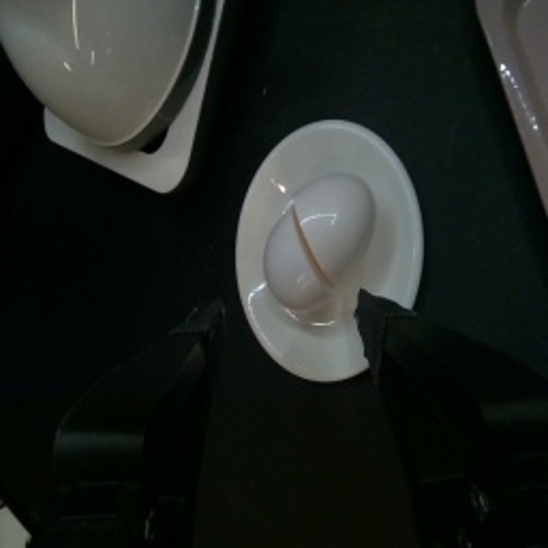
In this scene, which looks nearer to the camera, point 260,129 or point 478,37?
point 478,37

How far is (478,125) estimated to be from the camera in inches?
5.48

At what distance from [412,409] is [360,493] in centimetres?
6.4

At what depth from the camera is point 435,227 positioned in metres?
0.147

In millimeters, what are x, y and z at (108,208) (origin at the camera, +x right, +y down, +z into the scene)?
(-138, -41, 279)

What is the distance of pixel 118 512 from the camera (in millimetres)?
67

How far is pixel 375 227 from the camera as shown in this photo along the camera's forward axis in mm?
159

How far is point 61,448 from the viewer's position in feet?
0.231

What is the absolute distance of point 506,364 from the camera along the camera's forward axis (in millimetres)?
83

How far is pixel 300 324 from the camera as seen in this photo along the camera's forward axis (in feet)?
0.577

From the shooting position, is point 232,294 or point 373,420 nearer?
point 373,420

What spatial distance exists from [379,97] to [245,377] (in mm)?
134

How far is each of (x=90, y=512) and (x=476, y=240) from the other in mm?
147

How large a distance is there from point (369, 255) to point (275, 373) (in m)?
0.071

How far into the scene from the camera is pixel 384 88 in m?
0.161

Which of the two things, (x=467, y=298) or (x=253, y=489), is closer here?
(x=467, y=298)

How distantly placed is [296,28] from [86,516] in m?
0.192

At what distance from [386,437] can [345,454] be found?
0.022 m

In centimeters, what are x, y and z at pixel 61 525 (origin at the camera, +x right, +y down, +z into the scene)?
(-4.2, 3.7, 6.6)

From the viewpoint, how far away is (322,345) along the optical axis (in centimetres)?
16.9

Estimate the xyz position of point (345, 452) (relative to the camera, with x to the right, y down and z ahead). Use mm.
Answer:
(35, 65, 164)
